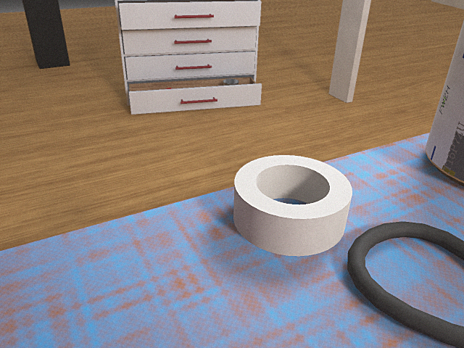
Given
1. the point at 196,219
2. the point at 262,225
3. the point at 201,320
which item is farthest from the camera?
the point at 196,219

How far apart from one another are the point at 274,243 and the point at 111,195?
46.41 inches

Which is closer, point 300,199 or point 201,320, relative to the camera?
point 201,320

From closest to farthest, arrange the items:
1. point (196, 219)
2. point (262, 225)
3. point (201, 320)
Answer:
point (201, 320) → point (262, 225) → point (196, 219)

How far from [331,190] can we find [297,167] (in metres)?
0.024

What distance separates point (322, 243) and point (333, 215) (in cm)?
1.4

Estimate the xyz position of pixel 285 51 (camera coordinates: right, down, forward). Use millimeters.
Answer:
(363, -832, 2779)

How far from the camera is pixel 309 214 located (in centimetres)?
15.8

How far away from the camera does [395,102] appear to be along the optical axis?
2.010 metres

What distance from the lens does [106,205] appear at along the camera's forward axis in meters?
1.228

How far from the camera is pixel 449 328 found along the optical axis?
0.424 ft

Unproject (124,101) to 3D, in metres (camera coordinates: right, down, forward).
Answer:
(-0.512, -0.343, 1.941)

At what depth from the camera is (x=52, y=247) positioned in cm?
16.7

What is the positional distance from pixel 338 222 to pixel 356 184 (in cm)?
5.5

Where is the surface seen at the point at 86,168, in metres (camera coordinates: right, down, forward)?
(-0.502, -0.019, 1.410)

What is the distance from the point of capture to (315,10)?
4.185 meters

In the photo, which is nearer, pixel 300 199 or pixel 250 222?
pixel 250 222

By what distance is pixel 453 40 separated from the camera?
3.161 meters

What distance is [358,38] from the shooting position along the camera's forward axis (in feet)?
5.986

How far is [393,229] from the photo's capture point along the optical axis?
0.172 metres

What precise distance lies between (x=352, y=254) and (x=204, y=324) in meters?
0.063

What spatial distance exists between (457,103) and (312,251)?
0.110 meters
